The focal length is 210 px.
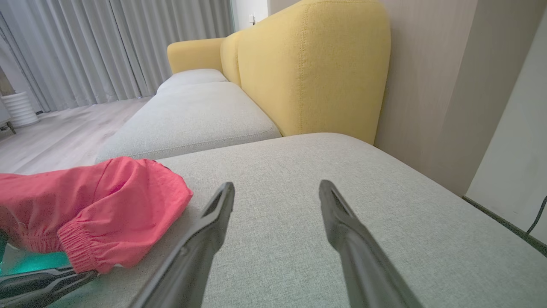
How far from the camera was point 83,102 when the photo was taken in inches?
116.99

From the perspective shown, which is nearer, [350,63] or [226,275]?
[226,275]

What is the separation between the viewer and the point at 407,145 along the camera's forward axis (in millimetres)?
633

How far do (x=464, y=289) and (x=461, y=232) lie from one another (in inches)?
3.08

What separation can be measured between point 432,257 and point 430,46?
21.53 inches

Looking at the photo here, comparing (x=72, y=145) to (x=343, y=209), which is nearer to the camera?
(x=343, y=209)

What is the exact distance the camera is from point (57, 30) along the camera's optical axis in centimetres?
253.9

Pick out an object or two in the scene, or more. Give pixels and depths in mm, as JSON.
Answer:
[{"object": "garment", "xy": [98, 205], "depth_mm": 190}]

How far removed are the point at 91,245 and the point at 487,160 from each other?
95.4cm

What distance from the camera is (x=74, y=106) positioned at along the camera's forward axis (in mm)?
2957

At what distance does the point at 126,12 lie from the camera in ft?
8.798

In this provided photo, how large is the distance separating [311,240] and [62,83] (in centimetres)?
414.9

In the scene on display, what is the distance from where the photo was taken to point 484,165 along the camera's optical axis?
25.48 inches

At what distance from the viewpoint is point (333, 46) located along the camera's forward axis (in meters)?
0.538

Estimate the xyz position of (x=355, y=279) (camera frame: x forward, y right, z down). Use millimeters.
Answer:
(65, 25, 34)

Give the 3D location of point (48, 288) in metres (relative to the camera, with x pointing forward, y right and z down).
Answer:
(0.160, -0.183, 0.095)

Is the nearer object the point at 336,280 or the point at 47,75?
the point at 336,280

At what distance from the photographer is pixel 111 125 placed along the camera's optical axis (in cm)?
201.6
